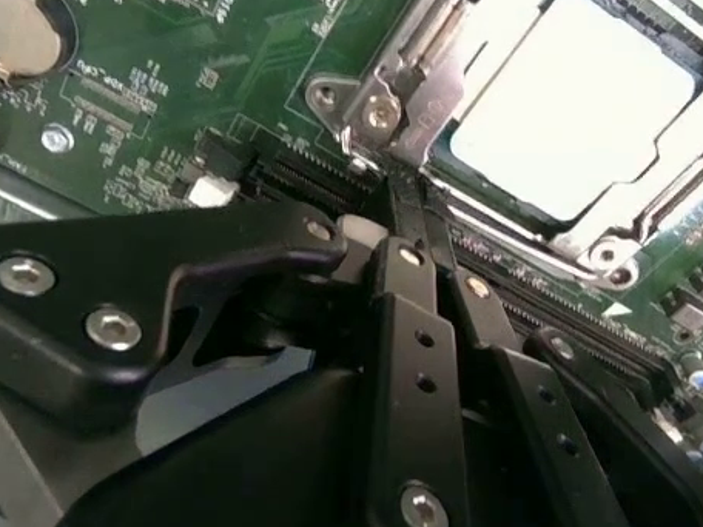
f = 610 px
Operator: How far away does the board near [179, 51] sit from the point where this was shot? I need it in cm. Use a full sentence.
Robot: The board near [179, 51] has a depth from the camera of 14.0 cm.
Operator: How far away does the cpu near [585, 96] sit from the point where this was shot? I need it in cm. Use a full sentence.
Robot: The cpu near [585, 96] has a depth from the camera of 13.0 cm.
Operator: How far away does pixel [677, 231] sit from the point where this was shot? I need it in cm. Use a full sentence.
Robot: Pixel [677, 231] has a depth from the camera of 15.7 cm.
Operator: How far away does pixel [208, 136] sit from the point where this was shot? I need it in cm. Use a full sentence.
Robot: Pixel [208, 136] has a depth from the camera of 14.3 cm.
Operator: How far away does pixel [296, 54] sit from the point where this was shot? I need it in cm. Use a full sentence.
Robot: Pixel [296, 54] has a depth from the camera of 13.8 cm.
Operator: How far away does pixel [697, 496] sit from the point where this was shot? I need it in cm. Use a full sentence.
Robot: Pixel [697, 496] has a depth from the camera of 8.9 cm.
